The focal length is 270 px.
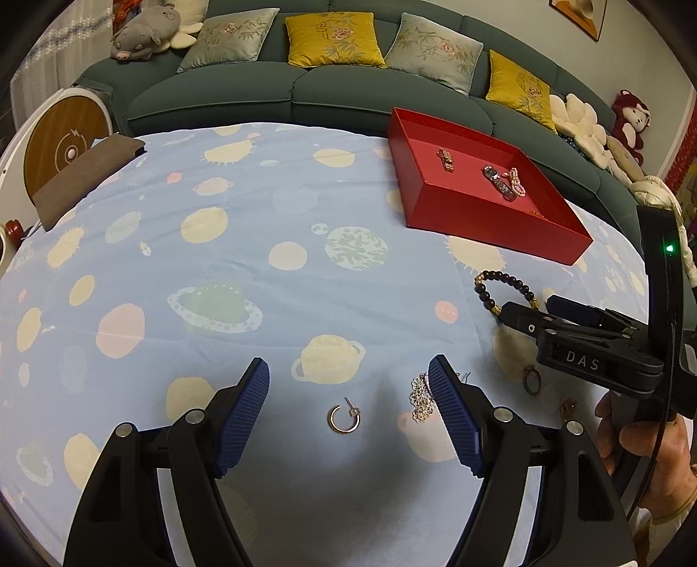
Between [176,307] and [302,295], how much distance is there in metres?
0.091

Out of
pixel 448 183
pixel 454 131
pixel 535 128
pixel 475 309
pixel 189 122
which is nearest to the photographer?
pixel 475 309

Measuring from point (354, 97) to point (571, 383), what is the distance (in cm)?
88.5

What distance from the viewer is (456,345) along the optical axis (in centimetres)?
17.6

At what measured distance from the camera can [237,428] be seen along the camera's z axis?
77 mm

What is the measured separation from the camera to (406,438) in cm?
13.6

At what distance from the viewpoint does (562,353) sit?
11.2 centimetres

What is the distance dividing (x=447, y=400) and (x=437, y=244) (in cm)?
17.0

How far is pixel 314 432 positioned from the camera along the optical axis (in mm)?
132

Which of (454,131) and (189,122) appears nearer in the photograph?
(454,131)

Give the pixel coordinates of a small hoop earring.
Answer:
(343, 418)

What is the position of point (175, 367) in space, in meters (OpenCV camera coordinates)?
(-0.107, 0.046, 0.136)

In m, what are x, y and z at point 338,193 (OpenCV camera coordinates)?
(-0.011, -0.098, 0.254)

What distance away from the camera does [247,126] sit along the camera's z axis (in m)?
0.329

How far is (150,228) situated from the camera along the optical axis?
0.645 feet

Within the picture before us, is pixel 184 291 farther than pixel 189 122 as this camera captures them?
No

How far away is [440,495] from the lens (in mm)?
116

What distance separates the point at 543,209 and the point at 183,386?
0.462 metres
